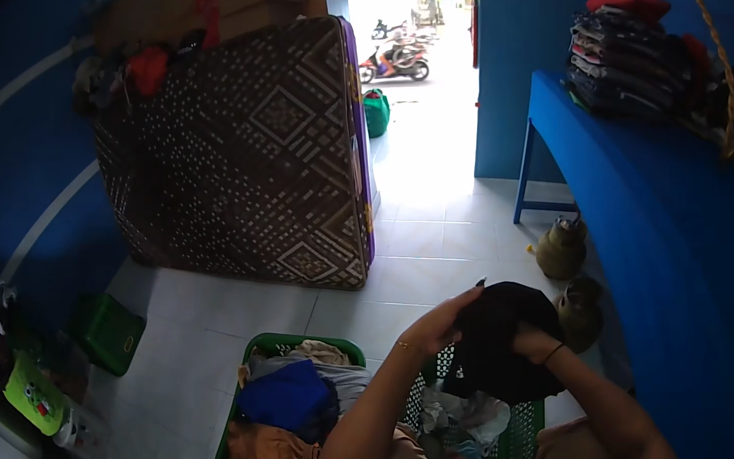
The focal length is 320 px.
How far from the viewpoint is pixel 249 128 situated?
1.210m

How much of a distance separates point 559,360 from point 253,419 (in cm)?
83.6

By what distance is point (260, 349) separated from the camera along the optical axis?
102.1cm

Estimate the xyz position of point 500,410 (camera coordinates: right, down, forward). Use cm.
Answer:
(44.7, 64.3, 90.9)

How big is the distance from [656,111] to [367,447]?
111.2cm

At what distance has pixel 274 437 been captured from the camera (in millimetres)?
700

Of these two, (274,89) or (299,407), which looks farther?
(274,89)

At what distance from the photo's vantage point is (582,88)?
2.379 ft

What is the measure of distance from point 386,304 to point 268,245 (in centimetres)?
61.4

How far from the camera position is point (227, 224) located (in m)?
1.479

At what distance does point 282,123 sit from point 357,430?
43.55 inches

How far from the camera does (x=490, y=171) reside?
1.897 meters

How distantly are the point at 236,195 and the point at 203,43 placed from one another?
72.1 centimetres

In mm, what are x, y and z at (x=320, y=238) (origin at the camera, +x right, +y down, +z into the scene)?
(-198, 36, 1348)

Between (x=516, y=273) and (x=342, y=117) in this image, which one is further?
(x=516, y=273)

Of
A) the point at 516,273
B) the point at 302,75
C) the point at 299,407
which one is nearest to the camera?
the point at 299,407

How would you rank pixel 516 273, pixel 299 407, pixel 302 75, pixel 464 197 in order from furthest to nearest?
pixel 464 197 → pixel 516 273 → pixel 302 75 → pixel 299 407

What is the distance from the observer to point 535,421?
2.247 feet

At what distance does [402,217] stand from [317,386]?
1234mm

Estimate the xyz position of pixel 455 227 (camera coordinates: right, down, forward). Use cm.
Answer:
(49.3, -1.3, 171.7)

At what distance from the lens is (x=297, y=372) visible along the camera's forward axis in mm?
856

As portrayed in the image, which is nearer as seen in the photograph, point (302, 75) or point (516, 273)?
point (302, 75)

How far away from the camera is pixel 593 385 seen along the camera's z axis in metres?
0.295
